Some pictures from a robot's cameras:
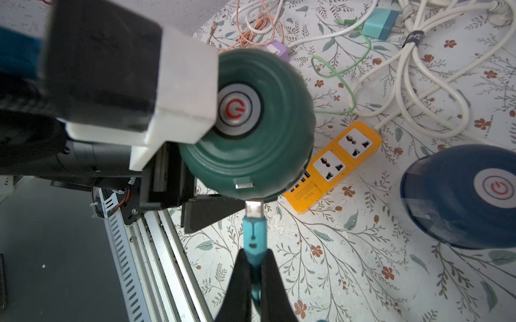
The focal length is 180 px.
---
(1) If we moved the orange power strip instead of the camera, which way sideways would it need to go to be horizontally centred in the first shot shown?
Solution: left
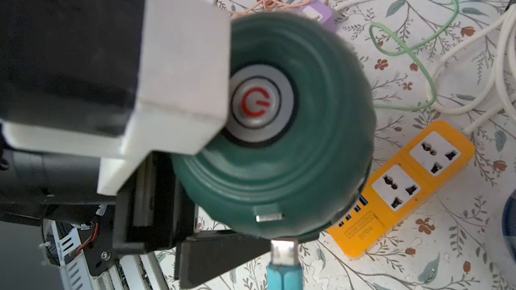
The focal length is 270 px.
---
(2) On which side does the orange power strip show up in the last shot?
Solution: right
